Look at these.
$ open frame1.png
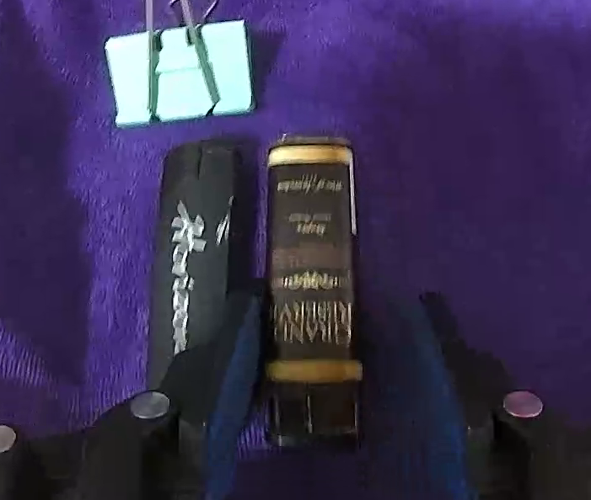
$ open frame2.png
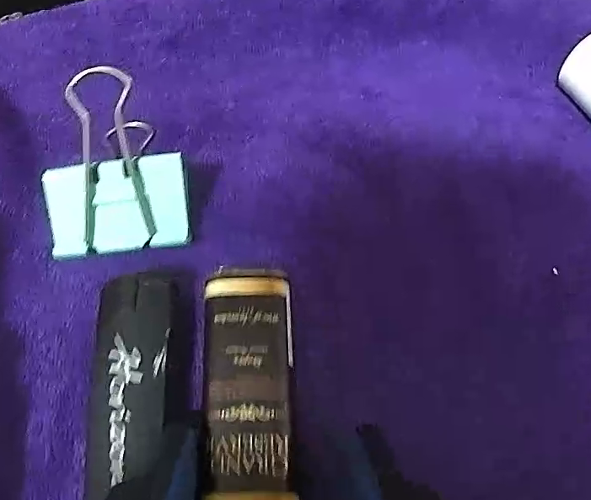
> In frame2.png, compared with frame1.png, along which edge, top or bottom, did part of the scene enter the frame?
top
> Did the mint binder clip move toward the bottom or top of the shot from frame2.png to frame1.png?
top
